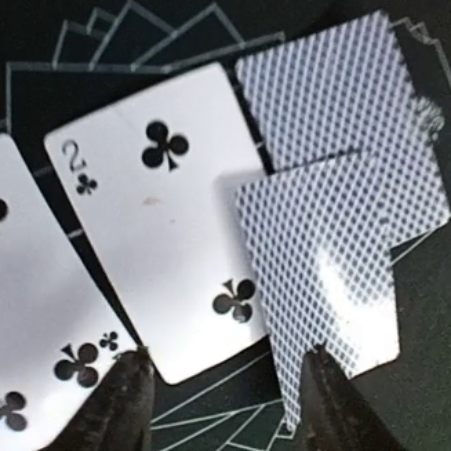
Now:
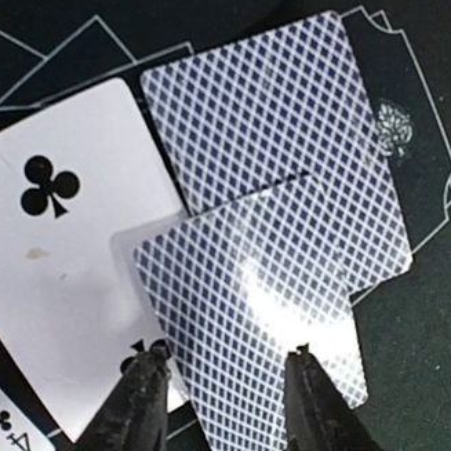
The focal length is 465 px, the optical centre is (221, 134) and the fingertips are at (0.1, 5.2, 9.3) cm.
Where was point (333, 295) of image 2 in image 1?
[377, 255]
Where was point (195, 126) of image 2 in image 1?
[277, 104]
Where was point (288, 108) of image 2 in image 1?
[347, 91]
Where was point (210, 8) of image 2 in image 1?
[296, 8]
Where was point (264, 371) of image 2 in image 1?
[318, 316]
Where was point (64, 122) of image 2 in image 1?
[178, 94]
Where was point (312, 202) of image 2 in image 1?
[365, 174]
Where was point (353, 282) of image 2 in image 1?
[398, 241]
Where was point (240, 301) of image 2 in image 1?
[305, 250]
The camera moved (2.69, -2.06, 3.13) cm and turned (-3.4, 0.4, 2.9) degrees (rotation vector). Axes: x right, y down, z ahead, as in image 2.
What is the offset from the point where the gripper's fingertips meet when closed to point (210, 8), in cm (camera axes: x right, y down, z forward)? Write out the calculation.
Match in image 1: (296, 8)
Lens distortion: small
Without the rotation = (296, 8) rotated by (3.4, -0.4, -2.9) degrees = (287, -26)
Disparity in x = 287 - 210 = 77 px
Pixels from centre = 287 - 221 = 66 px
Depth = (focal length * move right - pixels from centre * move ahead) / disparity = (465 * 2.69 - 66 * 3.13) / 77 = (1250.85 - 206.58) / 77 = 1044.27 / 77 = 13.6 cm
Right of the camera = (x - centre x) * depth / focal length = (210 - 221) * 13.6 / 465 = -0.3 cm
Down from the camera = (y - centre y) * depth / focal length = (8 - 134) * 13.6 / 465 = -3.7 cm
Offset = (right, down, depth) - fingertips = (-0.3, -3.7, 13.6) - (0.1, 5.2, 9.3) = (-0.4, -8.9, 4.3) cm
If I closed now, would that point be between the fingertips? no
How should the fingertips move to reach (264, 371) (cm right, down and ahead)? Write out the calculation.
Match in image 1: (318, 316)
Lens distortion: too large to triangulate
Depth by eye: about 12.1 cm
Right of the camera: about 1.2 cm
Down from the camera: about 6.8 cm
Offset = (right, down, depth) - fingertips = (1.2, 6.8, 12.1) - (0.1, 5.2, 9.3) = (1.1, 1.6, 2.8) cm
If I closed now, would that point be between the fingertips? no
